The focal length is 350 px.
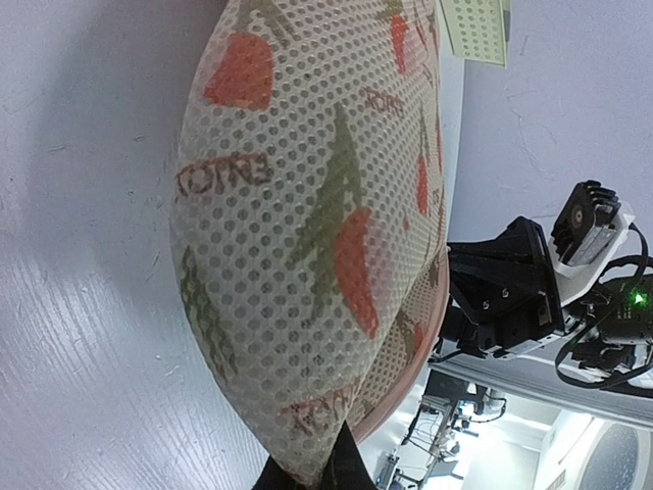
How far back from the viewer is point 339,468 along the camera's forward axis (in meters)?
0.062

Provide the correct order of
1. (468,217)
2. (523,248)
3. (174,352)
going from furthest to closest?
(468,217), (523,248), (174,352)

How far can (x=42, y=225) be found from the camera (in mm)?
88

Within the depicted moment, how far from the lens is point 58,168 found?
89 millimetres

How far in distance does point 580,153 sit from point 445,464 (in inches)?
119.01

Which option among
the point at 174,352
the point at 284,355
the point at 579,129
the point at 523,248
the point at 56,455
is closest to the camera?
the point at 284,355

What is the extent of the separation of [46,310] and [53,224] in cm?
3.0

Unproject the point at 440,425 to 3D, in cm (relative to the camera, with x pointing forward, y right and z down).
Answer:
(254.6, 103.3, 156.8)

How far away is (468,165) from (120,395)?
668mm

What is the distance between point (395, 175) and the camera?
0.314 ft

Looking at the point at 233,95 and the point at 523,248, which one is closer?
the point at 233,95

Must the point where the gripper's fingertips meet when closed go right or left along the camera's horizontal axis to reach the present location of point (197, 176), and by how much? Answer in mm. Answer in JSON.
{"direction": "left", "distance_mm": 25}

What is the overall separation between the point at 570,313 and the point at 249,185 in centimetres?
28.2

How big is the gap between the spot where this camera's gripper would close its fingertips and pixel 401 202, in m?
0.068

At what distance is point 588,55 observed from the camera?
42.9 centimetres

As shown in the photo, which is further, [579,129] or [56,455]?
[579,129]

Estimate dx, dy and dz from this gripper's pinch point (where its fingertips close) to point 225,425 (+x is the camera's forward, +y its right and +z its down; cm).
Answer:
(10.2, -5.8, 6.5)

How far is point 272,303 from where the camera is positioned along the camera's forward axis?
0.069 m

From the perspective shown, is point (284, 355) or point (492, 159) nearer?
point (284, 355)

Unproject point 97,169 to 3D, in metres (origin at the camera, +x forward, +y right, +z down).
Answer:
(0.102, -0.076, -0.024)

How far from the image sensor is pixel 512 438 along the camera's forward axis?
12.395ft

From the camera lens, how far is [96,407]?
11.5 cm

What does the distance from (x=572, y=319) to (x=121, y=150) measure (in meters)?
0.324

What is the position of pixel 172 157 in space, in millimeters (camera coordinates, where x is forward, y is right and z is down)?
(128, -58, -33)

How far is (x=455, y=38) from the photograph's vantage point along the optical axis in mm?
417

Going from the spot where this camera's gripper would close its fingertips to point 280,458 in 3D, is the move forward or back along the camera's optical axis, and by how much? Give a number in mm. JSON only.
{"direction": "back", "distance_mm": 31}

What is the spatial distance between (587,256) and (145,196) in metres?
0.249
